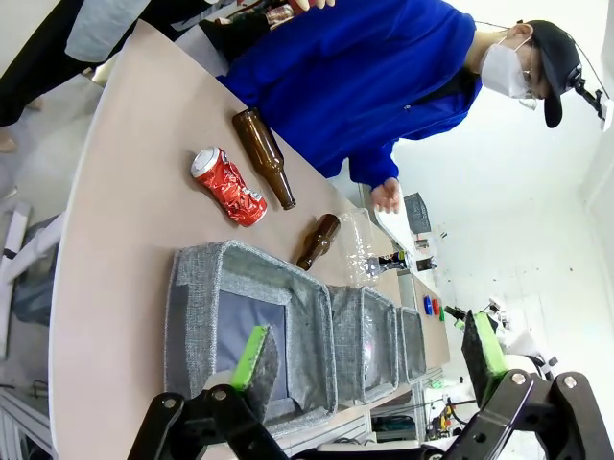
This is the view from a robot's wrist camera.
depth of point x=564, y=209 (feet): 9.8
point x=469, y=168 depth from viewpoint (feet): 10.1
point-to-point distance point x=144, y=388–point x=469, y=168 (feet): 11.0
